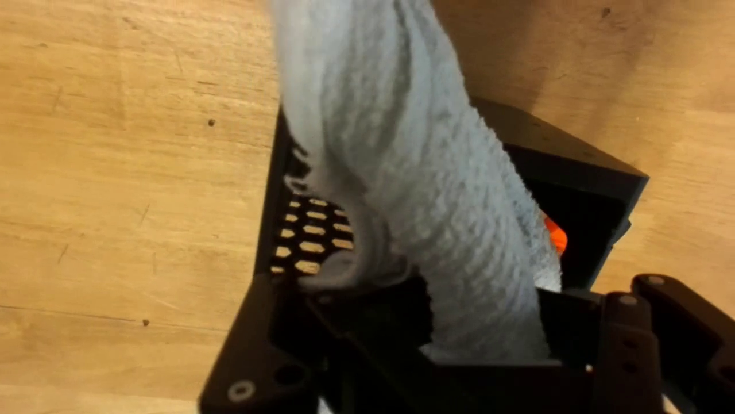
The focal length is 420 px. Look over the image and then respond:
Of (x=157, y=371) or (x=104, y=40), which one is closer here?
(x=104, y=40)

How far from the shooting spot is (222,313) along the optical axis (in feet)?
1.082

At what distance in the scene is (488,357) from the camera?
0.119 metres

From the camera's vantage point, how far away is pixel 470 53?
259mm

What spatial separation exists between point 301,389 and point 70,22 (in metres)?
0.265

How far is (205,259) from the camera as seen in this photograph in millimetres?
310

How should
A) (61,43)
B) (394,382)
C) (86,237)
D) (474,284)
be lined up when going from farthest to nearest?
(86,237)
(61,43)
(474,284)
(394,382)

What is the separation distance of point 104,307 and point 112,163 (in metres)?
0.119

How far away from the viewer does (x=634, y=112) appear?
0.280 metres

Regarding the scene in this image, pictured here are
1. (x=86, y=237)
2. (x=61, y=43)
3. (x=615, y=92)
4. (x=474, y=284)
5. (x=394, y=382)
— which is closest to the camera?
(x=394, y=382)

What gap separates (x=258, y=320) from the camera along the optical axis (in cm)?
10.7

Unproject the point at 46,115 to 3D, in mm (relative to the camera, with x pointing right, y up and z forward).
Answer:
(-201, 58, 263)

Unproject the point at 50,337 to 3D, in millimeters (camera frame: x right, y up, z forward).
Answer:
(-251, -101, 332)

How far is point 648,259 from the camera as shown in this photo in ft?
1.078

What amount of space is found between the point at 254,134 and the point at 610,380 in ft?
0.795

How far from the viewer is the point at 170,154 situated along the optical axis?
10.89 inches

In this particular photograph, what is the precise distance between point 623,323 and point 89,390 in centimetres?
40.9

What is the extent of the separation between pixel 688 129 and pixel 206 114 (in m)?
0.320

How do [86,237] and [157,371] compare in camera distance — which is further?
[157,371]

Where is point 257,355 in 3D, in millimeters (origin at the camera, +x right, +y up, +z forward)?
(-25, -33, 95)

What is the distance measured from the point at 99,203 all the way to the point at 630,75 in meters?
0.362

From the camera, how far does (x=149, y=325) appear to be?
1.088 feet

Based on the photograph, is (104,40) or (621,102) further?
(621,102)
